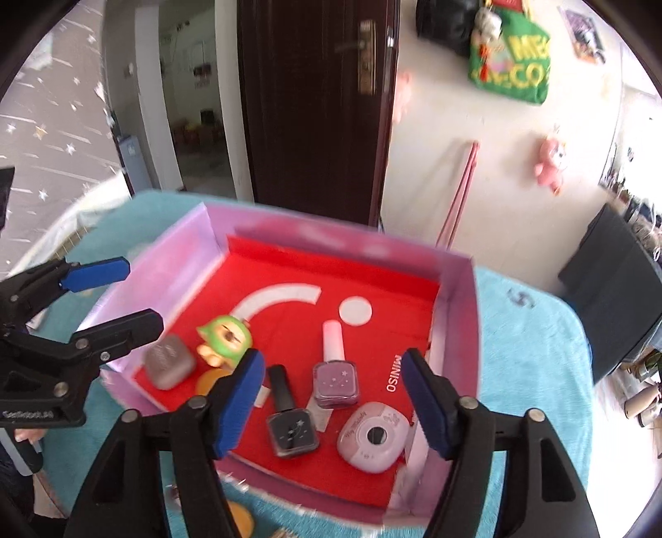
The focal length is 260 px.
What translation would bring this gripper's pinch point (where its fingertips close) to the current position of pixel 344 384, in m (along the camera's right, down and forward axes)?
(0.008, 0.035, 0.048)

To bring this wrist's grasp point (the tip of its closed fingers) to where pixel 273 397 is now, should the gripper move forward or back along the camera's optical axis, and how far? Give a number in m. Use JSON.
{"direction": "forward", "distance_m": 0.048}

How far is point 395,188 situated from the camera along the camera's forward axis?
113.4 centimetres

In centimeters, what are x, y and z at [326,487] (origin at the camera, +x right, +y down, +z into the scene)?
(-0.4, 14.2, 13.9)

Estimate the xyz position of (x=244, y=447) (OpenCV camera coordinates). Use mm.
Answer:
(-66, 123, 157)

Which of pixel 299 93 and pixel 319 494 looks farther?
pixel 299 93

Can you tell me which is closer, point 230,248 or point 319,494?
point 319,494

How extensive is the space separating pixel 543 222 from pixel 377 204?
834 millimetres

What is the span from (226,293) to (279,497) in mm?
210

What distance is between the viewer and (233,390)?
79 mm

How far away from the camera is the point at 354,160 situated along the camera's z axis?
0.825m

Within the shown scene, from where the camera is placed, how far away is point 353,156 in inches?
32.04

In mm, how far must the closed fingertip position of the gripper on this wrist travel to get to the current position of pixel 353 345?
96

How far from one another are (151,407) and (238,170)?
4.975 ft

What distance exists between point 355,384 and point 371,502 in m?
0.094

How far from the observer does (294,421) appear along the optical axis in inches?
6.24

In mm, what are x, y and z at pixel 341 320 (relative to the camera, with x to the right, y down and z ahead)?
(10, 32, 240)

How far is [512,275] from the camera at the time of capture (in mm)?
1137

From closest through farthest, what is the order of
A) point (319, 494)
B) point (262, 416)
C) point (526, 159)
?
1. point (319, 494)
2. point (262, 416)
3. point (526, 159)

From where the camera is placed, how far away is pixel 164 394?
176 millimetres

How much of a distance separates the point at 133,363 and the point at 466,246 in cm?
134.3

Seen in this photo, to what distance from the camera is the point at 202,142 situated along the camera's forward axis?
10.505 feet

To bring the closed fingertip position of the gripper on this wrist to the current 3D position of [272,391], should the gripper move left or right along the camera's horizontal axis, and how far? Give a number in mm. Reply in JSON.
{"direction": "left", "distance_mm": 47}

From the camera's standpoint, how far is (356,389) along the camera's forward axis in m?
0.176

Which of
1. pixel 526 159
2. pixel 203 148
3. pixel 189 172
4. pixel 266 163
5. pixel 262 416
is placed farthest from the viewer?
pixel 203 148

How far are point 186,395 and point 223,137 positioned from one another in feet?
13.578

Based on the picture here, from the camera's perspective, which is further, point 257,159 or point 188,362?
point 257,159
